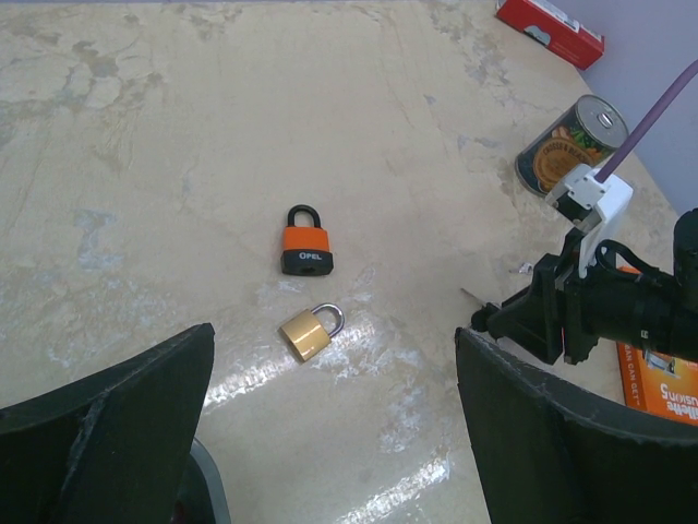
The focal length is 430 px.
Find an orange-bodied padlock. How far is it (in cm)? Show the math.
Pixel: (307, 257)
Endpoints: (284, 240), (327, 240)
Apparent span = 327 - 284 = 43 px
Actual span ≈ 4.0 cm
Distance = focal length × actual span / apparent span = 430 × 4.0 / 43 = 40.0 cm
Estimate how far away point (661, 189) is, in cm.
68.1
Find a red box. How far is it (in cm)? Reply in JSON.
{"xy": [537, 19], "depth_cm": 67.1}
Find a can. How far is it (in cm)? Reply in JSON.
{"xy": [590, 130], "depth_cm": 46.1}
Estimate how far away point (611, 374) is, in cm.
48.0
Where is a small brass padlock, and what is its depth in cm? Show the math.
Pixel: (303, 330)
Endpoints: (303, 310), (327, 344)
Apparent span = √((327 - 303)² + (344 - 310)²) = 42 px
Actual span ≈ 3.6 cm
Distance = focal length × actual span / apparent span = 430 × 3.6 / 42 = 36.9 cm
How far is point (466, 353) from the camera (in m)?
0.132
